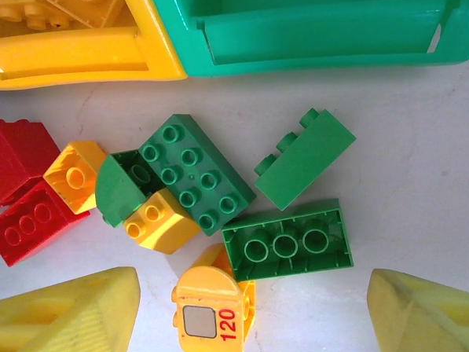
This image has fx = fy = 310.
Counting only the direction the gripper points, the studded green brick near (197,174) is ahead of the jaw tips by 8 centimetres.
The straight-line distance between the gripper tips and the upside-down green brick near (287,244) is 8 centimetres.
From the hand's current position, the studded green brick near (197,174) is to the left.
